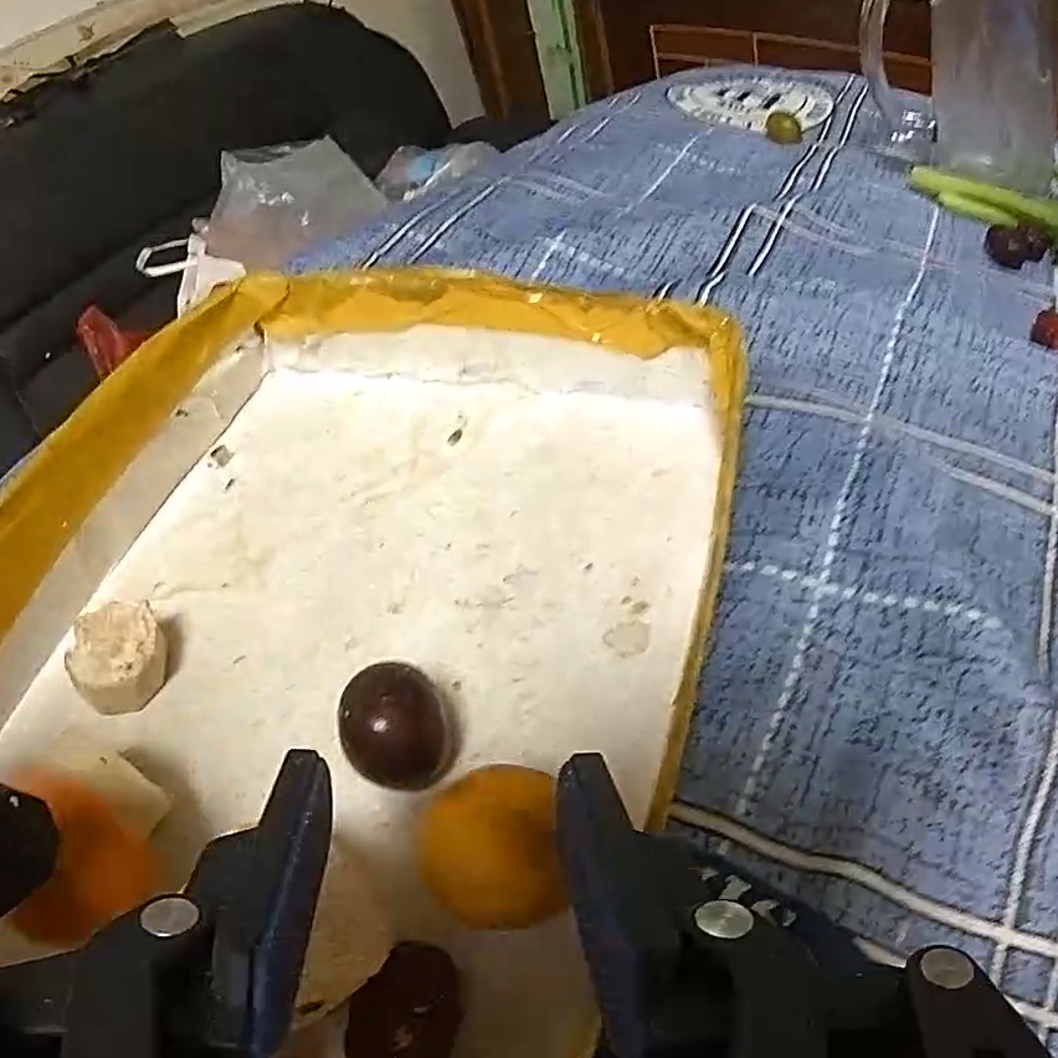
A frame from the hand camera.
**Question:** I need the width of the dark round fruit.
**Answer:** 2.4 centimeters

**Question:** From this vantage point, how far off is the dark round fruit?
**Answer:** 15.8 centimeters

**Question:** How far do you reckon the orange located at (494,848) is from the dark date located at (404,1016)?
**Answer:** 3.5 centimeters

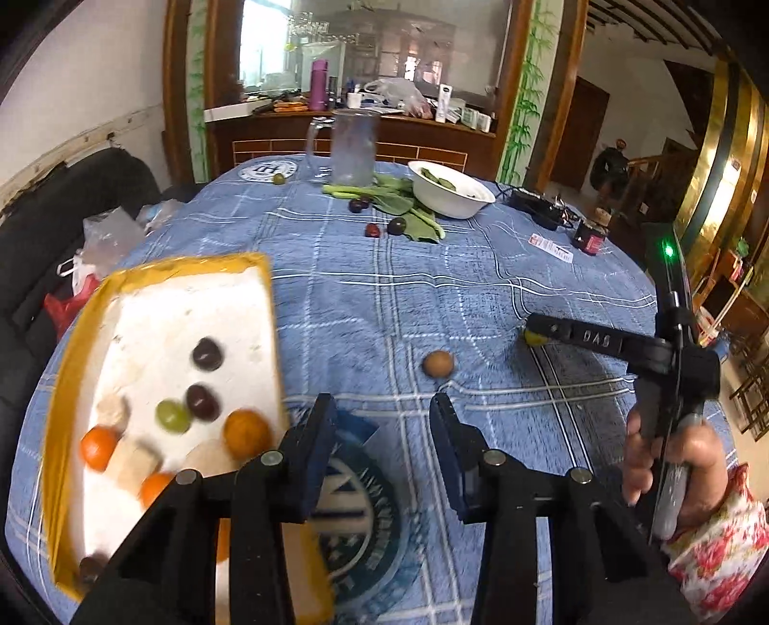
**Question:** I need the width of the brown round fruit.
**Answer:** 2.6 centimeters

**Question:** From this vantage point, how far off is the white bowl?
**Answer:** 38.9 centimeters

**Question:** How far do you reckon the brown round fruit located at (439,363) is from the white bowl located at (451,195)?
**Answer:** 27.9 centimeters

